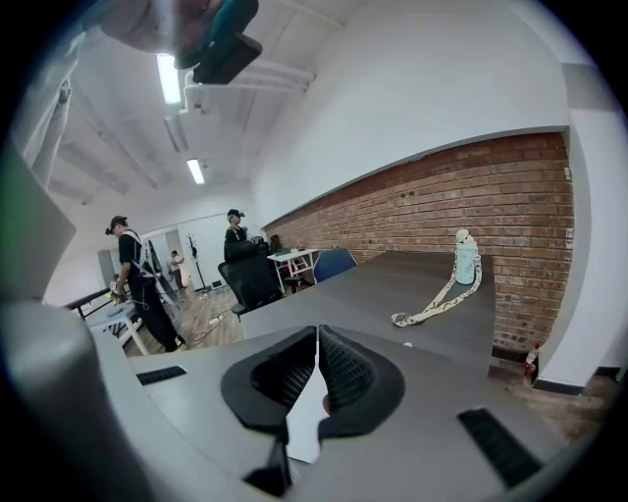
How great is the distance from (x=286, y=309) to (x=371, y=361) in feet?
2.306

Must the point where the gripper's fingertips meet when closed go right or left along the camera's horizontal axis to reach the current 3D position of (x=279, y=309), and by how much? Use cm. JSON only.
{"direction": "left", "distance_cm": 17.5}

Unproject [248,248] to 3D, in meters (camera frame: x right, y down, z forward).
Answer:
(-0.793, -0.036, 1.692)

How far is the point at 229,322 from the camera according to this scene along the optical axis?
7.417ft

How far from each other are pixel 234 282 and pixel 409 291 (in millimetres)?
1623

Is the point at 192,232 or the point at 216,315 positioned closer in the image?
the point at 216,315

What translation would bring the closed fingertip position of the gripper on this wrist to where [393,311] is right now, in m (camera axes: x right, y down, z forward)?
(0.311, 0.177, 0.403)

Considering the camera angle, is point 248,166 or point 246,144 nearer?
point 246,144

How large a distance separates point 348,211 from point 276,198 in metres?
1.999

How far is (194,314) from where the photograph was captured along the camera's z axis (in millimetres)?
2676

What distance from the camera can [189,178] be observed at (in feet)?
12.195

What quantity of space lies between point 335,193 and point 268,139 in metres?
2.332

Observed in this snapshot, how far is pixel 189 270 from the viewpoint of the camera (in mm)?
4079

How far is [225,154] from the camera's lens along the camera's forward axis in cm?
300.5

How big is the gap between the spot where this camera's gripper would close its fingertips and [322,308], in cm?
58.9

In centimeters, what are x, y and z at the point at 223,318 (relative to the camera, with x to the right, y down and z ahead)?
(-173.3, 126.4, 241.2)

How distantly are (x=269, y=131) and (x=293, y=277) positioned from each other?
317.9cm

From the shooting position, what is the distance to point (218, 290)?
418.0cm

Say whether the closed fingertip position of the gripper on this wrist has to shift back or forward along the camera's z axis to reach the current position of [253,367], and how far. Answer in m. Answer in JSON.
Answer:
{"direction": "back", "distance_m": 0.048}

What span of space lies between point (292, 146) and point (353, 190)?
1.348 meters

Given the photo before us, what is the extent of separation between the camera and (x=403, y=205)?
115.0cm

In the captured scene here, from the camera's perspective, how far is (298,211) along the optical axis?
2.762m

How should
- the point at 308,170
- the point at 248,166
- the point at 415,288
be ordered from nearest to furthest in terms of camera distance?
the point at 415,288 < the point at 308,170 < the point at 248,166

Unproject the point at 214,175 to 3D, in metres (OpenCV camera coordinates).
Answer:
(-3.124, -2.386, 3.802)

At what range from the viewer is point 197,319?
245.7 cm

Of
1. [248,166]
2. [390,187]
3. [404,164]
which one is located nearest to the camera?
[404,164]

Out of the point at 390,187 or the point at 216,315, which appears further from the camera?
the point at 216,315
